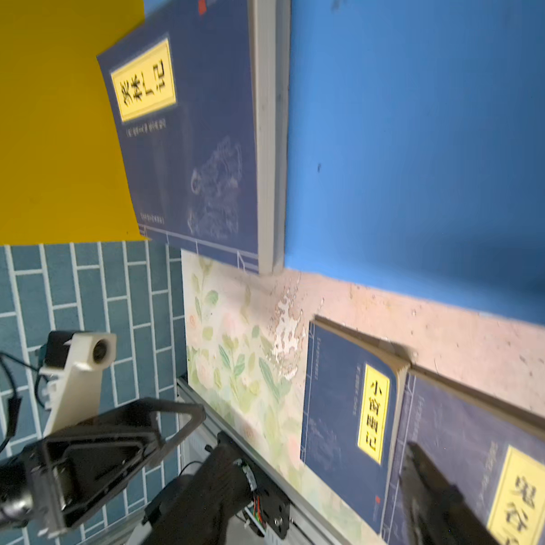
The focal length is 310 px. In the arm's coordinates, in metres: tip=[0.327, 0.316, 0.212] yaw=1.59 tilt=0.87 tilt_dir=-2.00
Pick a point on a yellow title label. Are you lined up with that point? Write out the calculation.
Yellow title label: pixel (374, 400)
Spot straight below the gripper: (501, 333)
Error right in the image: about -0.099 m
Error up in the image: about -0.079 m
Image right, in the arm's axes = (cos(yaw), sin(yaw)) = (cos(1.59), sin(1.59)) = (-0.019, 1.000)
Image up, in the arm's axes = (-sin(yaw), cos(yaw)) = (-1.000, -0.019)
Move = error right * image right + error up * image up = -0.099 * (-0.019, 1.000) + (-0.079) * (-1.000, -0.019) = (0.081, -0.097) m
Goal = tip + move = (0.327, 0.316) + (0.081, -0.097) = (0.408, 0.219) m
Length of the move = sqrt(0.081^2 + (-0.097)^2) = 0.126 m
Lined up (within 0.02 m)? 0.126 >= 0.02, so no
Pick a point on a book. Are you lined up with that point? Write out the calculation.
Book: pixel (196, 71)
Spot straight below the gripper: (501, 333)
Error right in the image: about -0.107 m
Error up in the image: about 0.149 m
Image right, in the arm's axes = (cos(yaw), sin(yaw)) = (cos(1.59), sin(1.59)) = (-0.019, 1.000)
Image up, in the arm's axes = (-sin(yaw), cos(yaw)) = (-1.000, -0.019)
Move = error right * image right + error up * image up = -0.107 * (-0.019, 1.000) + 0.149 * (-1.000, -0.019) = (-0.147, -0.110) m
Goal = tip + move = (0.327, 0.316) + (-0.147, -0.110) = (0.180, 0.206) m
Length of the move = sqrt((-0.147)^2 + (-0.110)^2) = 0.184 m
Lined up (within 0.02 m)? 0.184 >= 0.02, so no
